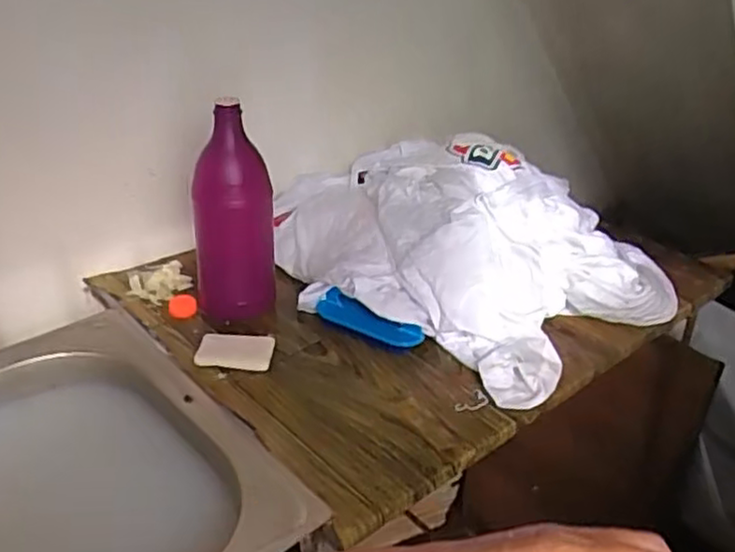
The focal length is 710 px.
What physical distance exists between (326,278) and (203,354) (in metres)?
0.16

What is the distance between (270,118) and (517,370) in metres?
0.81

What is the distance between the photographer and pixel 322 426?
684mm

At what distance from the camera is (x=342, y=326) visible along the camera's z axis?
2.594 ft

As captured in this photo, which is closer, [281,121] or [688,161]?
[281,121]

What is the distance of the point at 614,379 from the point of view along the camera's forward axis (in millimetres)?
1144

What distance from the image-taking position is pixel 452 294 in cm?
76.0

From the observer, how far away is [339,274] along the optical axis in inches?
31.47

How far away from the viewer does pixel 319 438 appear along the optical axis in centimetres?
66.9

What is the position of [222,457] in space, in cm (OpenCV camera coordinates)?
(-13.6, 17.0, 66.3)

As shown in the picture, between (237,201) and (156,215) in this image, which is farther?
(156,215)

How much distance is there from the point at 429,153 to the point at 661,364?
50.0 centimetres

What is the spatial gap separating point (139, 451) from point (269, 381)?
0.16m

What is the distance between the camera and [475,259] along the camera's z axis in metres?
0.77

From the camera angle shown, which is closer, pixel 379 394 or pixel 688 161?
pixel 379 394

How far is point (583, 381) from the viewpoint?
762mm

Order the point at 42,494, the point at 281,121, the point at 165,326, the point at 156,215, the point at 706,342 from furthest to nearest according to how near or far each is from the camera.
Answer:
the point at 281,121 → the point at 706,342 → the point at 156,215 → the point at 165,326 → the point at 42,494

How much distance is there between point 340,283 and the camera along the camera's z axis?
796 mm

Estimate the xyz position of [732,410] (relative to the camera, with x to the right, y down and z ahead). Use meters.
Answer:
(0.560, 0.206, 1.086)

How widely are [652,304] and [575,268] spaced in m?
0.10

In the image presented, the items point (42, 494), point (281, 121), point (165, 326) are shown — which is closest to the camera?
point (42, 494)

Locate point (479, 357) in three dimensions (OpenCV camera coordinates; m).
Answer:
(0.121, 0.089, 0.768)

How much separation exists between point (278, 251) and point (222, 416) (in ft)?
1.03
